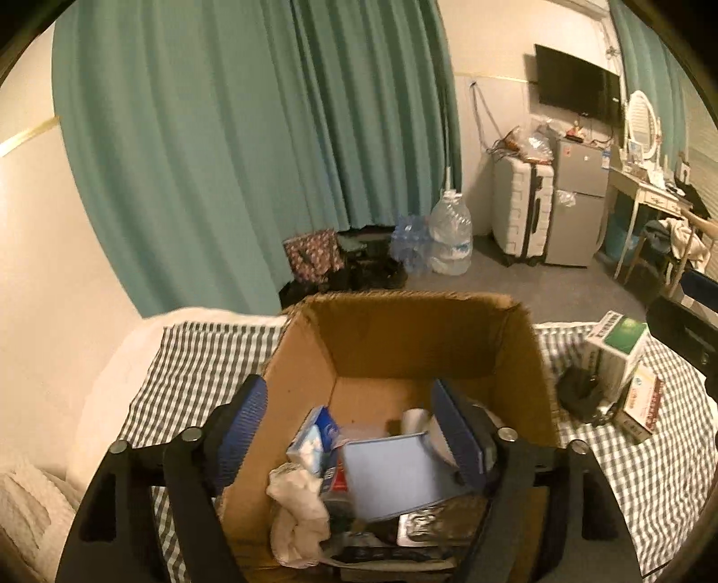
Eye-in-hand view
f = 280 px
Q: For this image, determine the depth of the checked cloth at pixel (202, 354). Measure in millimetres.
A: About 419 mm.
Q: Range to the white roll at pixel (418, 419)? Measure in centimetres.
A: Roughly 27.2 cm.
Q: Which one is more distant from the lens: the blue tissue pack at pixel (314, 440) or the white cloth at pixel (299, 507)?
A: The blue tissue pack lies farther out.
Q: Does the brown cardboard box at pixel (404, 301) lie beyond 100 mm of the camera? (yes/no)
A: Yes
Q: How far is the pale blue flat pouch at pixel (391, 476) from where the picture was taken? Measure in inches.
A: About 7.9 in from the camera.
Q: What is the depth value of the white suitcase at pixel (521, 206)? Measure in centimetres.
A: Looks like 120.3 cm.
